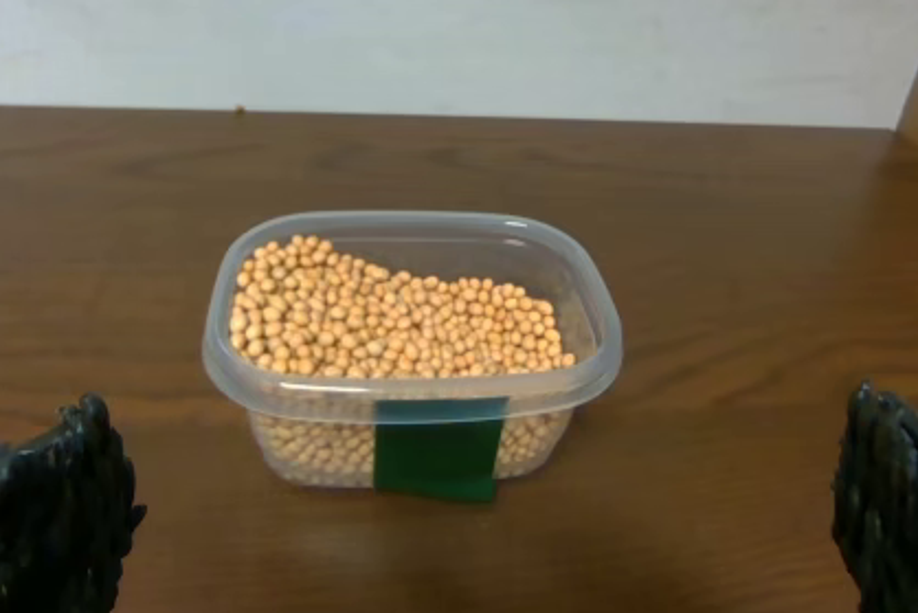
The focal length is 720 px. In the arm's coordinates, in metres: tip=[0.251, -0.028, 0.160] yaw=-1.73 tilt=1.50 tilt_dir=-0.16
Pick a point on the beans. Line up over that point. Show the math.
Beans: at (398, 317)
Where the gripper would land: below the picture
Error right in the picture ≈ -0.024 m
Error up in the picture ≈ 0.179 m
Picture right, in the arm's axes = (cos(yaw), sin(yaw)) = (cos(-1.73), sin(-1.73)) = (-0.159, -0.987)
Picture up, in the arm's axes = (-sin(yaw), cos(yaw)) = (0.987, -0.159)
Move = error right · picture right + error up · picture up = -0.024 · (-0.159, -0.987) + 0.179 · (0.987, -0.159) = (0.180, -0.005) m
Target = tip + move = (0.251, -0.028) + (0.180, -0.005) = (0.431, -0.033) m
Distance to move = √(0.180² + (-0.005)²) = 0.180 m
Lined up already (within 0.02 m)? 0.180 ≥ 0.02, so no
